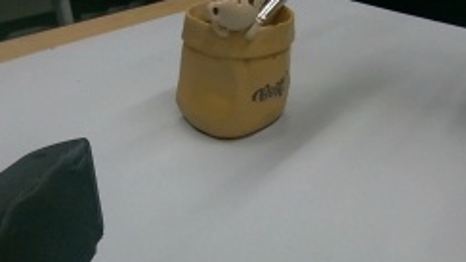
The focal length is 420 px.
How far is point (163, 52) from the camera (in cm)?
42.0
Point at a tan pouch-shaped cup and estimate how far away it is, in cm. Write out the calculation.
Pixel: (235, 67)
Endpoints: (180, 65), (289, 74)
Span in pixels = √((289 − 180)² + (74 − 65)²) = 109 px
Real span ≈ 7.6 cm
Depth = focal length × real span ÷ span in pixels = 420 × 7.6 ÷ 109 = 29.3 cm
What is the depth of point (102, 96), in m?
0.338
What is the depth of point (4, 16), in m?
1.584
